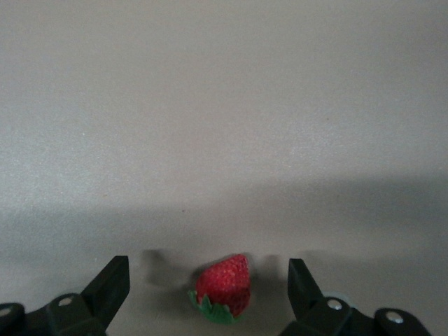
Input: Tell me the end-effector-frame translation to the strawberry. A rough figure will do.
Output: Right by 1 cm, down by 0 cm, back by 2 cm.
